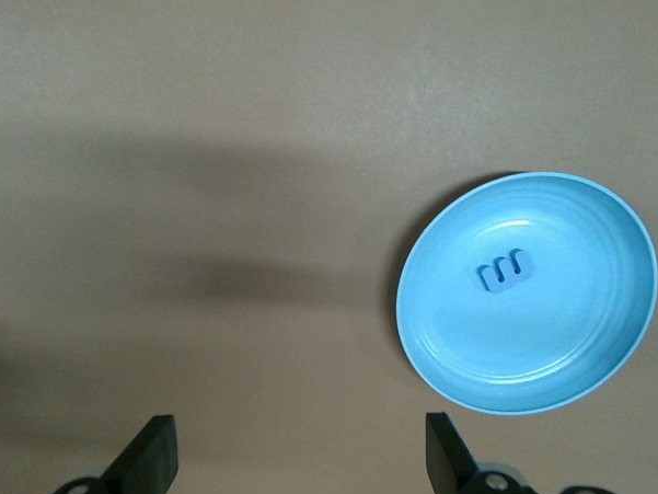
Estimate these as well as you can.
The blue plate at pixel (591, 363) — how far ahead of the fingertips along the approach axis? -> 17 centimeters
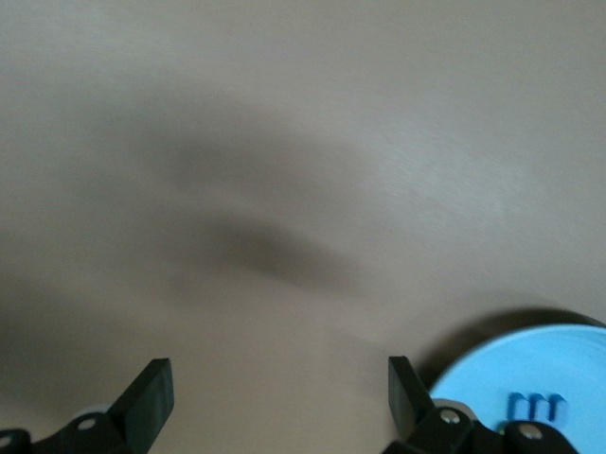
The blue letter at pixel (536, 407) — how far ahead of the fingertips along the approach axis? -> 8 centimeters
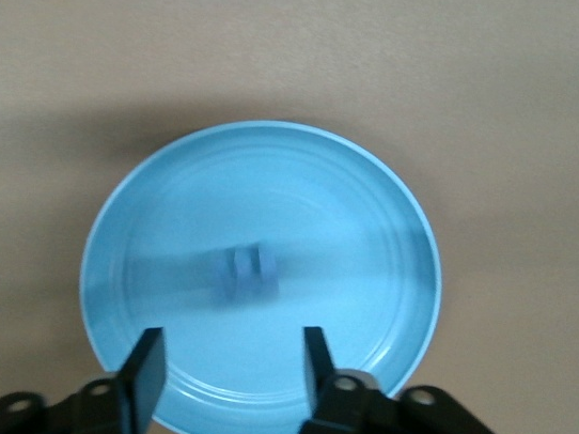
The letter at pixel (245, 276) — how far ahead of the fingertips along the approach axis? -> 8 centimeters
